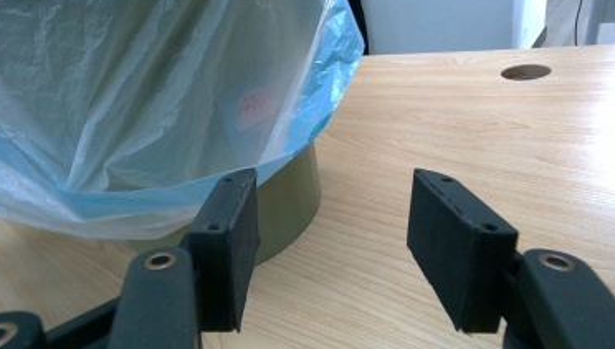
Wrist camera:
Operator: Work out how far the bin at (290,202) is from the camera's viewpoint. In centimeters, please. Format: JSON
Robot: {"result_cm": 25.7}
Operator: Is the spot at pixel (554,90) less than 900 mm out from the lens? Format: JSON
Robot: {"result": true}
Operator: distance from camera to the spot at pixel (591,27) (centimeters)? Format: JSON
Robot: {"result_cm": 147.6}
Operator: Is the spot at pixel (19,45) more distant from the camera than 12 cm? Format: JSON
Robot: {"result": true}
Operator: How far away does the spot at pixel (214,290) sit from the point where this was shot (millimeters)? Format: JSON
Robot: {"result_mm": 79}
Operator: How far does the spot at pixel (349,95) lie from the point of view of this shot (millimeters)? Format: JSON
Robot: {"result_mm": 484}
